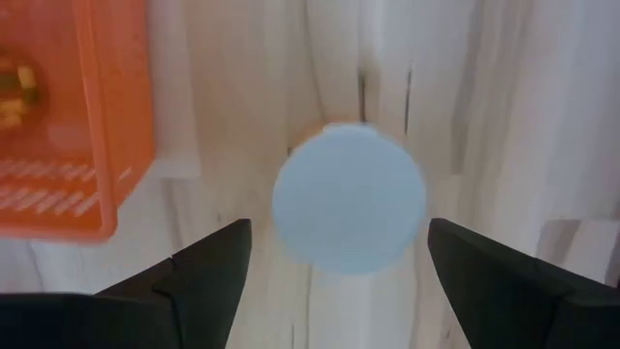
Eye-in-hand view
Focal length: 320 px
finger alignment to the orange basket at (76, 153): 123 mm to the left, 13 mm up
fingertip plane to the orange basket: 49 mm
